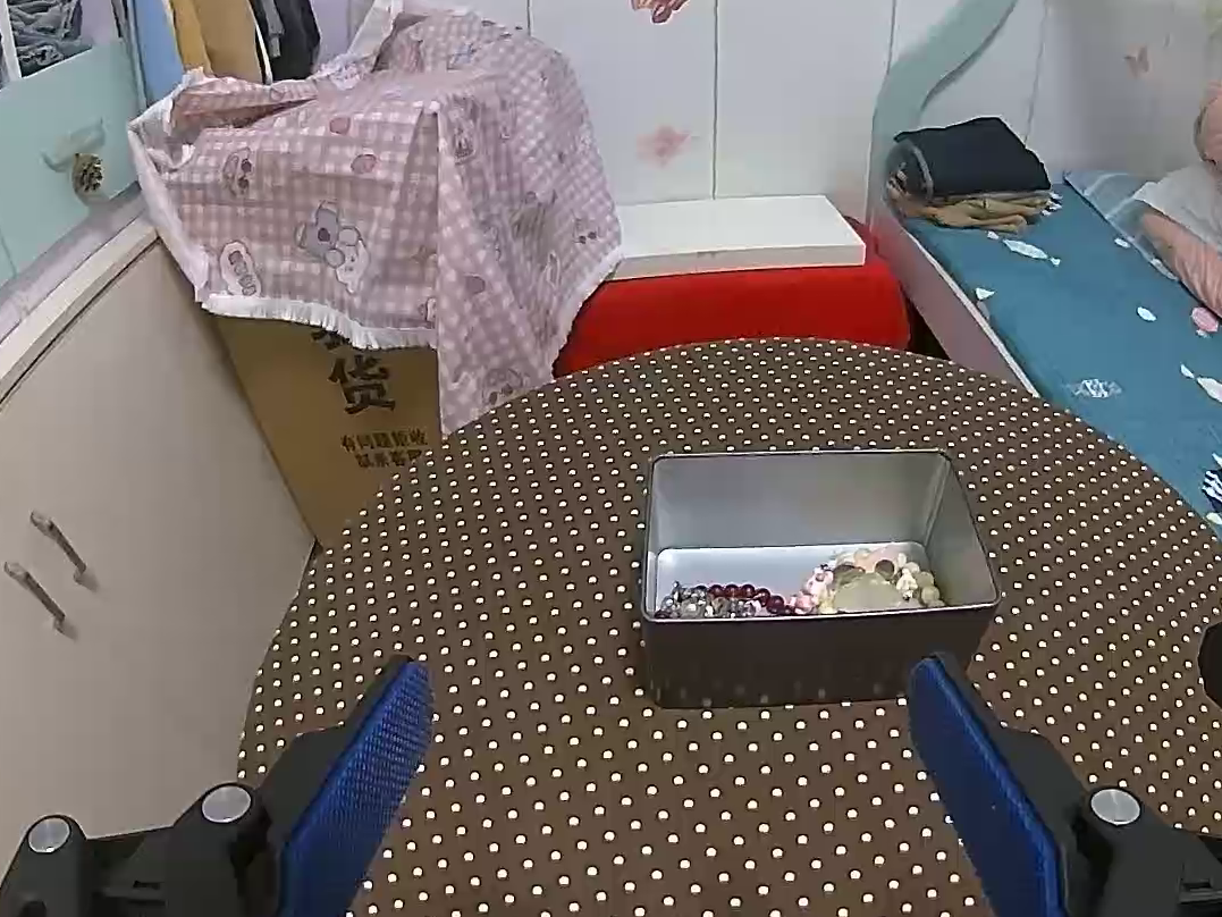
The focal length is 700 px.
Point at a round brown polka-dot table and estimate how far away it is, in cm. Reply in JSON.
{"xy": [675, 910], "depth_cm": 24.0}
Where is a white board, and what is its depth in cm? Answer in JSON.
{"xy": [740, 233], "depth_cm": 145.0}
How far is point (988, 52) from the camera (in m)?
1.35
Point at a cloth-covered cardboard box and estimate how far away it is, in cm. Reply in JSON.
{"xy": [354, 217], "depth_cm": 78.9}
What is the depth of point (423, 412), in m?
1.05
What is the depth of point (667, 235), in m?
1.45
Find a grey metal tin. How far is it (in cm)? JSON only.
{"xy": [675, 511], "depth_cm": 35.0}
